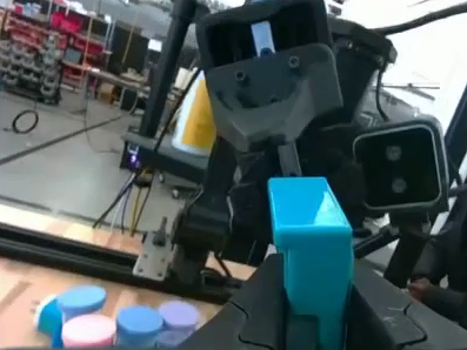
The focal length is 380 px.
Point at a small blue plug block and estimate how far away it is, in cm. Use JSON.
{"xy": [313, 243], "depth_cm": 7.8}
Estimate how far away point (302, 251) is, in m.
0.078
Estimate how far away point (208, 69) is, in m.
0.180
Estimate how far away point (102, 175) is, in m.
3.589
